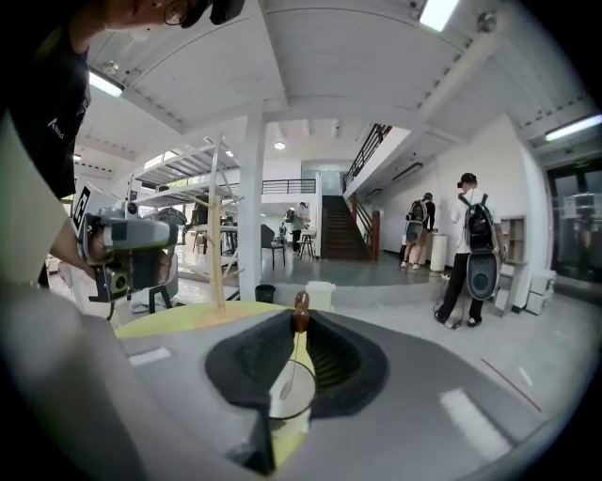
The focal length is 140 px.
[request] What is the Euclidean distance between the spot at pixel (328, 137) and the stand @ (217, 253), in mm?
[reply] about 8928 millimetres
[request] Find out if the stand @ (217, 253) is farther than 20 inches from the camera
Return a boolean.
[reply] false
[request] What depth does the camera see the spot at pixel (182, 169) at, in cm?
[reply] about 163.8 centimetres
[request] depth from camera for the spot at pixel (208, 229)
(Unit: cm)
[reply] about 127.5 centimetres
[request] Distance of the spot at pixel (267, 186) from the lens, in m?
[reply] about 7.755 metres
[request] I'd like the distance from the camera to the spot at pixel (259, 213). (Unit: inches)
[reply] about 75.2 inches
